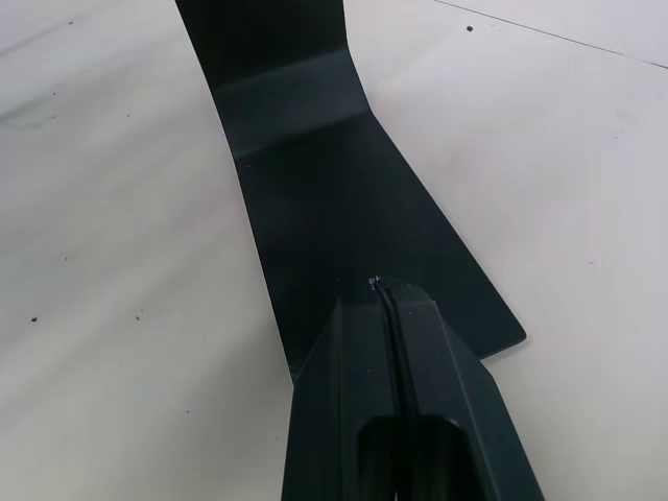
### what is the distance from camera to the spot at pixel (112, 215) minus the distance to the spot at pixel (533, 313)
A rough figure will do.
4cm.

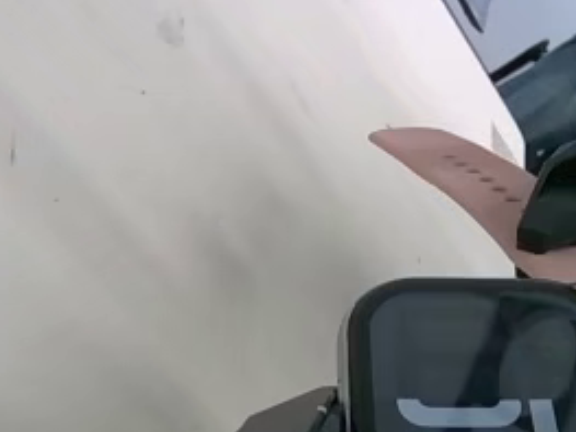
### what is the distance from camera to the spot at pixel (377, 29) minus the distance to the spot at pixel (539, 200)
A rough figure will do.
30cm.

